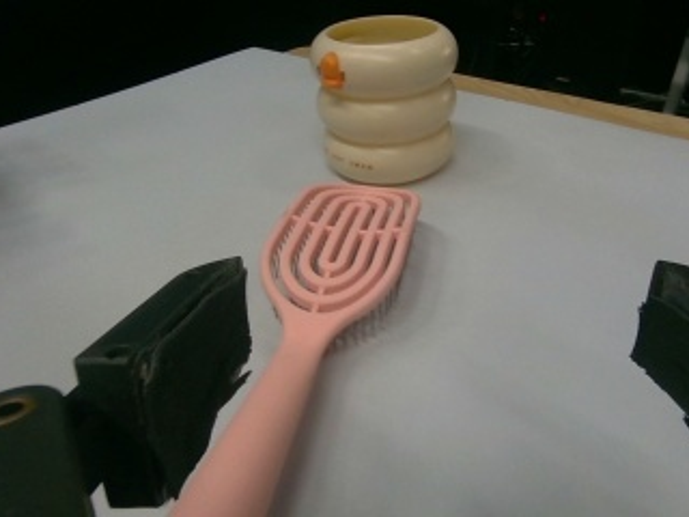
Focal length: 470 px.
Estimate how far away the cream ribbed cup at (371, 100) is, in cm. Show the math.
Real span: about 9.7 cm
Opposite edges: (317, 100), (455, 100)
Span in the image = 455 - 317 = 138 px
Distance from the camera = focal length * real span / span in the image = 470 * 9.7 / 138 = 33.0 cm
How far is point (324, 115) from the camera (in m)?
0.330
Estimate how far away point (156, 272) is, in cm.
28.4
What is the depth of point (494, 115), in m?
0.441
